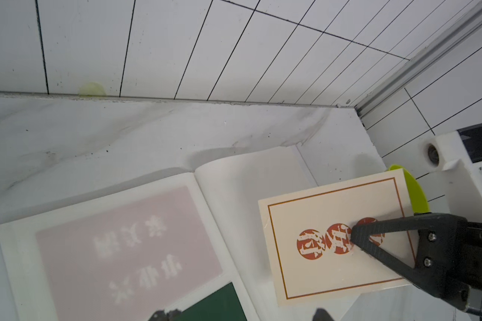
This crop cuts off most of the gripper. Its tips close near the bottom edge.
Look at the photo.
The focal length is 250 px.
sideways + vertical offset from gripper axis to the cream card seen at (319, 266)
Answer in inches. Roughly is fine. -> 3 in to the right / 4 in down
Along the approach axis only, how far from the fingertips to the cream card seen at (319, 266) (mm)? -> around 118 mm
